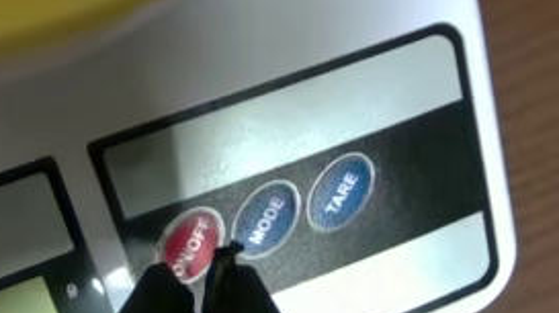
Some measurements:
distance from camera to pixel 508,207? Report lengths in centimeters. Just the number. 13.8
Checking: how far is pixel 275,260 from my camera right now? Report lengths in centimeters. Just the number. 12.4
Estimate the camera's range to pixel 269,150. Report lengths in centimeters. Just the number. 11.6
